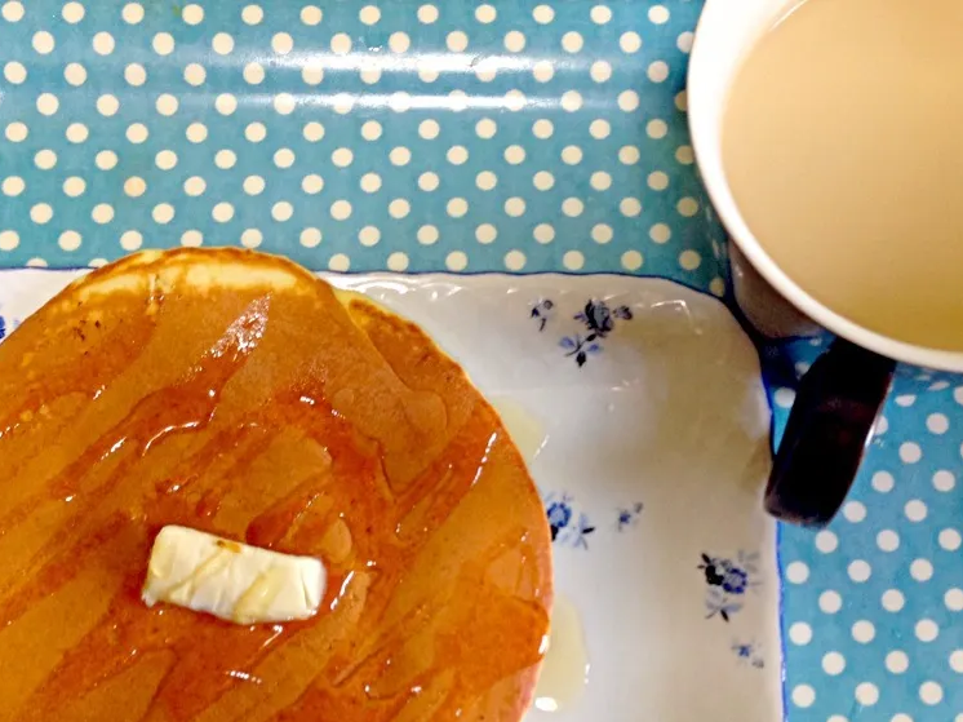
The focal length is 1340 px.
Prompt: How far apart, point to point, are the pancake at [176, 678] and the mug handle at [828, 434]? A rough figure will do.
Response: Estimated: 13 centimeters.

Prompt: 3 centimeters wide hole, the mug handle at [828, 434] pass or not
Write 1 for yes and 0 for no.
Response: 1

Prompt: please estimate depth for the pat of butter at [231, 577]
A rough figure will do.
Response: 26 centimeters from the camera.

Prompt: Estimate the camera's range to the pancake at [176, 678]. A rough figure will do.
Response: It's roughly 26 centimeters from the lens.

